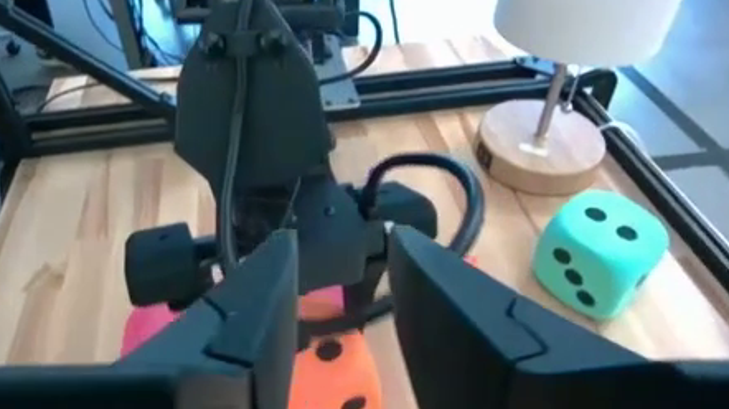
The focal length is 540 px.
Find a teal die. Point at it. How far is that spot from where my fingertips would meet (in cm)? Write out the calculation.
Where the fingertips would meet: pixel (353, 260), depth ≈ 10.9 cm
Teal die: pixel (604, 238), depth ≈ 44.7 cm
Forward = object depth - fingertip depth = 44.7 - 10.9 = 33.8 cm
Right of the fingertips ≈ 24.3 cm
Down from the fingertips ≈ 4.0 cm
Distance = √(forward² + right² + down²) = √(33.8² + 24.3² + 4.0²) = 41.8 cm
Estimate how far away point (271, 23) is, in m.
0.21
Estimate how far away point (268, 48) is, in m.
0.21
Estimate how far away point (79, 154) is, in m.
0.69
